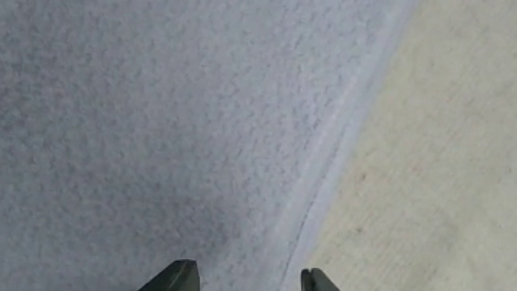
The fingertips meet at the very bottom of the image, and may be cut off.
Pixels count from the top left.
Would moving the gripper 4 inches in its pointing direction leave it still before the light blue towel at <148, 94>? Answer: no
Quick one: is the light blue towel at <148, 94> leftward of the tool tip? Answer: yes
